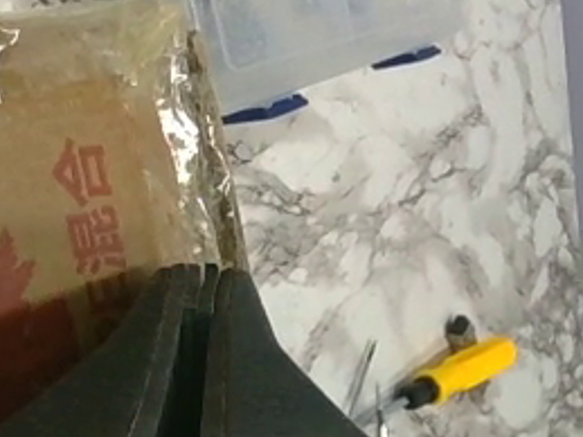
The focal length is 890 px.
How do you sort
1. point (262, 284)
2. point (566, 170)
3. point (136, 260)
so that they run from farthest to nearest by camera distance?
point (566, 170) > point (262, 284) > point (136, 260)

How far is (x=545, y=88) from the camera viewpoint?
65.7 cm

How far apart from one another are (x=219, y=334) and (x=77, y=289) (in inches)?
1.29

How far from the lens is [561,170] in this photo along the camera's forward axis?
2.225ft

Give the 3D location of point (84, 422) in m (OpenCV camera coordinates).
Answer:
(-0.019, 0.019, 0.082)

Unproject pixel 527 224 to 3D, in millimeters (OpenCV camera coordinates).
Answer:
(162, 3, 617)

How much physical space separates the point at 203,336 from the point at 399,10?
298mm

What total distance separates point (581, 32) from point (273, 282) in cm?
45.0

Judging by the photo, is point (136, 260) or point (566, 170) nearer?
point (136, 260)

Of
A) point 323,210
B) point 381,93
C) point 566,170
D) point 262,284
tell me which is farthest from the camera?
point 566,170

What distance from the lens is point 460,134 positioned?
536 mm

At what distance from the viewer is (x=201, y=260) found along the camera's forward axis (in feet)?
0.508

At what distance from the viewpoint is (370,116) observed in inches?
17.67

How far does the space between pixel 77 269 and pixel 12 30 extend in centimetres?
3.6

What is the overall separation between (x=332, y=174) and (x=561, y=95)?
13.14 inches

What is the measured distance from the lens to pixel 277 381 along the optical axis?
3.71 inches

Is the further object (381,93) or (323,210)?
(381,93)

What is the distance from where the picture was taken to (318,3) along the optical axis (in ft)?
1.097

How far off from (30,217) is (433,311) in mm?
394

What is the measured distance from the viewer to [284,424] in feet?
0.271

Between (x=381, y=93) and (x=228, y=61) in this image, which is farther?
(x=381, y=93)

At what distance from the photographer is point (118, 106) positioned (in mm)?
140

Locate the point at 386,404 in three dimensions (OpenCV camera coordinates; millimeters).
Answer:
(46, 91, 444)
